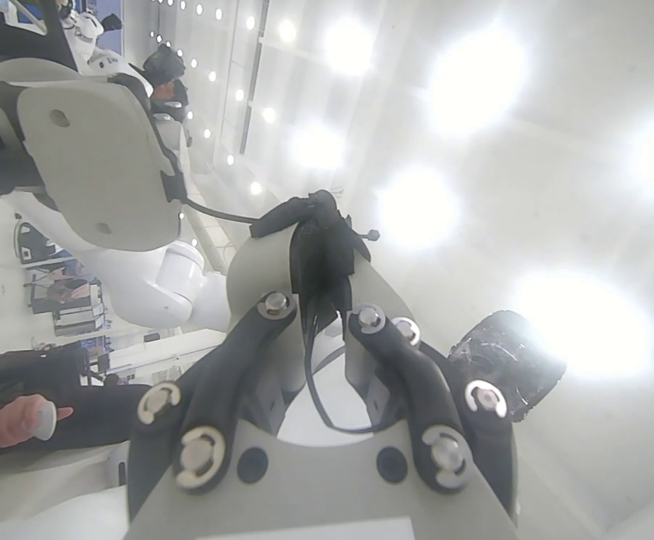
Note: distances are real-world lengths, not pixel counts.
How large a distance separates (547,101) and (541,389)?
4.183 m

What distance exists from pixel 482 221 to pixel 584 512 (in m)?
3.752

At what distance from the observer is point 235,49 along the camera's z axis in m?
5.460

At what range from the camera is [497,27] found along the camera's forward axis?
3.548m

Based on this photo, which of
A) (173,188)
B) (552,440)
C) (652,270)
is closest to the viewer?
(173,188)

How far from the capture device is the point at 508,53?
3.555m

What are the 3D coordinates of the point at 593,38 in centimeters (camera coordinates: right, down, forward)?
(280.3, -243.4, 310.7)

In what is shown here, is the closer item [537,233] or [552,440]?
[537,233]

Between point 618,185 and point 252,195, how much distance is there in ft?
17.368

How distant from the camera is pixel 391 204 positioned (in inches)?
184.51

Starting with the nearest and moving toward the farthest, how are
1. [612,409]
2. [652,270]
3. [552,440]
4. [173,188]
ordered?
[173,188], [652,270], [612,409], [552,440]

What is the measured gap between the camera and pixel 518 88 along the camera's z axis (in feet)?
11.730

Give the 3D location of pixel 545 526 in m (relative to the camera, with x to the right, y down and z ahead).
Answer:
(2.834, 3.268, 4.556)

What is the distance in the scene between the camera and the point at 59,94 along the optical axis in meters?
0.089

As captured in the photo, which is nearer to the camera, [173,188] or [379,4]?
[173,188]

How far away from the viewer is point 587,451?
13.538 ft

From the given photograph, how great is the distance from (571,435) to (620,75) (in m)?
4.149

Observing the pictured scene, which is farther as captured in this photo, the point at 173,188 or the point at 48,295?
the point at 48,295

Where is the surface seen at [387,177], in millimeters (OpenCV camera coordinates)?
(904, -1386, 4640)

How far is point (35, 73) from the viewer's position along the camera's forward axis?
13.9 cm

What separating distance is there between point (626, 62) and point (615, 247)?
1.896m

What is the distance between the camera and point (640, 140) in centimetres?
311.2

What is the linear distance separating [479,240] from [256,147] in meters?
4.147
